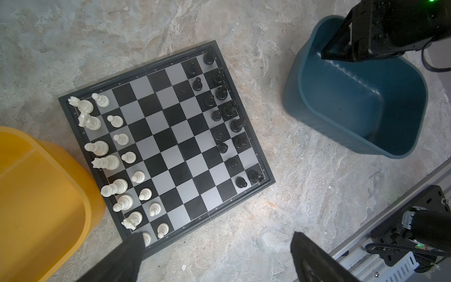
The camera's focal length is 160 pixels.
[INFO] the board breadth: 248 mm
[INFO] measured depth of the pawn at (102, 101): 223 mm
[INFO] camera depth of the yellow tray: 232 mm
